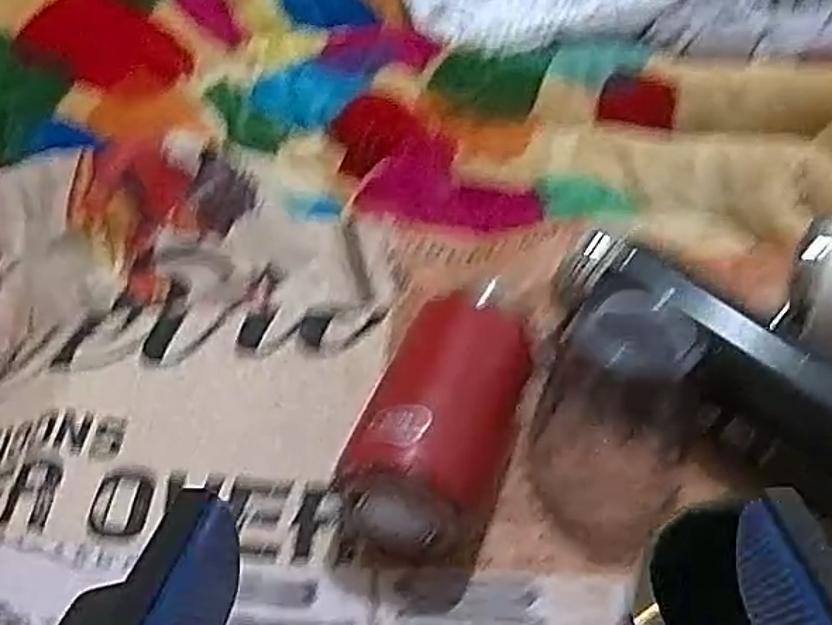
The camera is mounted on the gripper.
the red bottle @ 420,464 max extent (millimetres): 120
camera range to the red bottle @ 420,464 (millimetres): 318
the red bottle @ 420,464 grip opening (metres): 0.06
